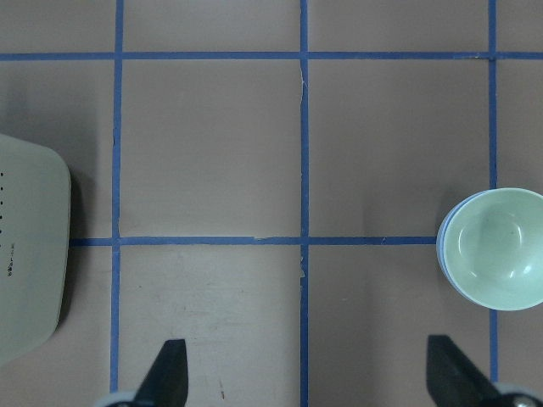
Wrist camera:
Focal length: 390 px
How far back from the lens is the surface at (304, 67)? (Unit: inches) The camera is 20.0 inches from the surface at (304, 67).
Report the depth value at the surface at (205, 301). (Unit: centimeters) 50.1 centimeters or so.
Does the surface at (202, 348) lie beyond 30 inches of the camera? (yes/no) No.
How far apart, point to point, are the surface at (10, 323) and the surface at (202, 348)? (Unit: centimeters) Estimated: 21.3 centimeters.
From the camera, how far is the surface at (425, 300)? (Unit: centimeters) Estimated at 50.3 centimeters.
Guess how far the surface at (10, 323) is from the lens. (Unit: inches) 15.5 inches from the camera.
